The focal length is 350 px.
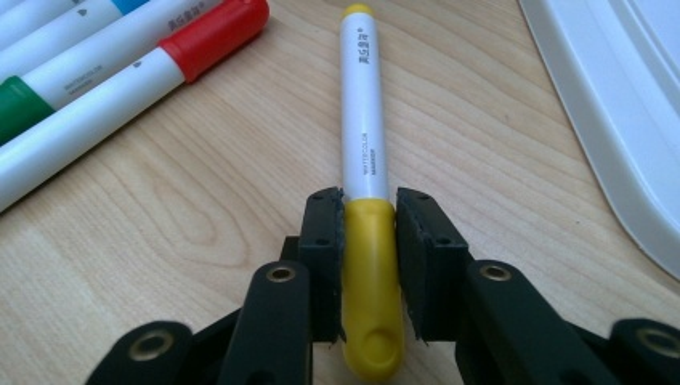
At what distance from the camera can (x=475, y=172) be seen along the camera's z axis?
0.12 meters

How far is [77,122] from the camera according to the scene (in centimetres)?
11.7

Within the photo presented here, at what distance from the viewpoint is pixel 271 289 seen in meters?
0.06

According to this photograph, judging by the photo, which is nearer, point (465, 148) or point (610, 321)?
point (610, 321)

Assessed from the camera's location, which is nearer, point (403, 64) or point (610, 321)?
point (610, 321)

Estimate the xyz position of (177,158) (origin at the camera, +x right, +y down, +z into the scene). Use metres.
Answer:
(-0.059, -0.013, 0.125)

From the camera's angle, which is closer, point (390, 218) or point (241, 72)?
point (390, 218)

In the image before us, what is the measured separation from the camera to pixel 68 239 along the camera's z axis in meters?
0.11

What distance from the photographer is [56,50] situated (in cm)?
13.0

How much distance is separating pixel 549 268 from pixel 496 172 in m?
0.04

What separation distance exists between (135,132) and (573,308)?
0.526 ft

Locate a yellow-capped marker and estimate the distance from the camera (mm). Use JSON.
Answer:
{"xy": [363, 121], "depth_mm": 101}

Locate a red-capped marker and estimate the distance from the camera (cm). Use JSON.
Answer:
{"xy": [161, 61], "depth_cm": 12.6}

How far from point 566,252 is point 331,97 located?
99 mm

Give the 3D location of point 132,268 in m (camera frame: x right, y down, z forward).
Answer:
(-0.065, 0.024, 0.109)

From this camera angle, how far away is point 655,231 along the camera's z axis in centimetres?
10.6

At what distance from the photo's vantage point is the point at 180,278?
0.353 feet

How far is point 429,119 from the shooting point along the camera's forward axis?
133 millimetres

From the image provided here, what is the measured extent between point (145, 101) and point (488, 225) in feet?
0.42
